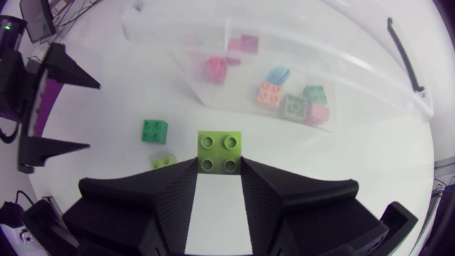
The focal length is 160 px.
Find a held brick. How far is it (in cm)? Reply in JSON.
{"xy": [220, 151], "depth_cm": 10.6}
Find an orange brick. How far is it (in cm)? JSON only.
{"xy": [268, 92], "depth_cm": 14.6}
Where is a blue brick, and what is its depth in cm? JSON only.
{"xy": [278, 73], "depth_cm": 10.2}
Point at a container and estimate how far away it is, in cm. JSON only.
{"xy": [341, 78], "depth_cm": 7.5}
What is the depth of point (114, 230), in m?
0.028
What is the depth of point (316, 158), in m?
0.209
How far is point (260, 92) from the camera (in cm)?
14.9
